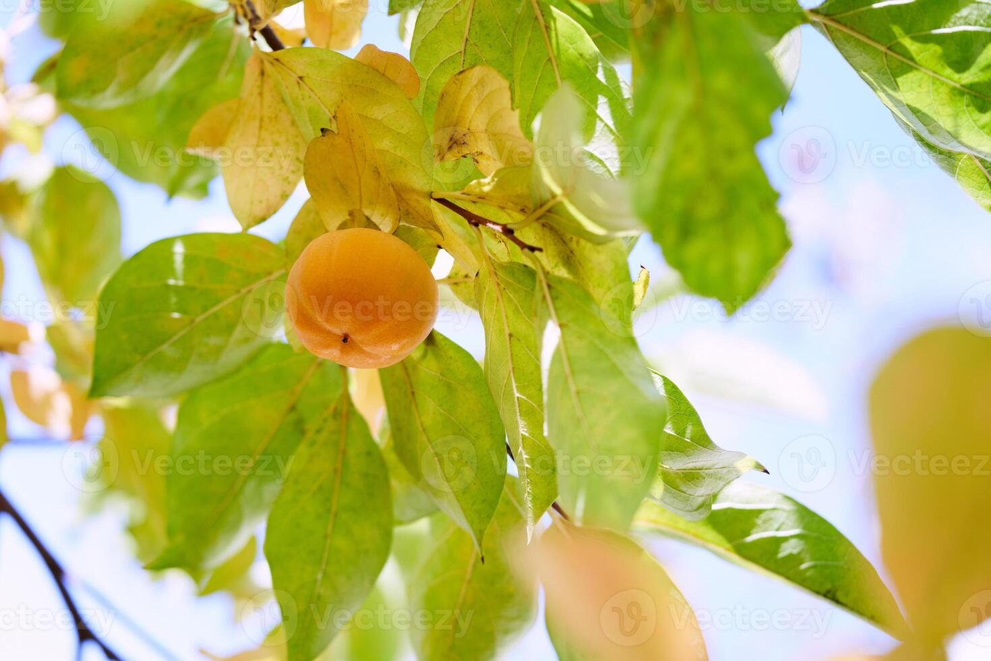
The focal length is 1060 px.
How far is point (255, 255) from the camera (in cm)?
63.9
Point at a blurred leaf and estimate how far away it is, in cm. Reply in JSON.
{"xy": [708, 151], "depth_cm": 36.7}
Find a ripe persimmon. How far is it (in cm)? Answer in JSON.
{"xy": [361, 297], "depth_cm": 48.1}
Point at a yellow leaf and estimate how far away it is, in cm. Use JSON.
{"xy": [261, 148], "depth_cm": 61.0}
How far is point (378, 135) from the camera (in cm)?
52.5
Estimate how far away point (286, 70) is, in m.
0.59
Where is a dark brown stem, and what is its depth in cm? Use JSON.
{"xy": [487, 224], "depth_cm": 49.7}
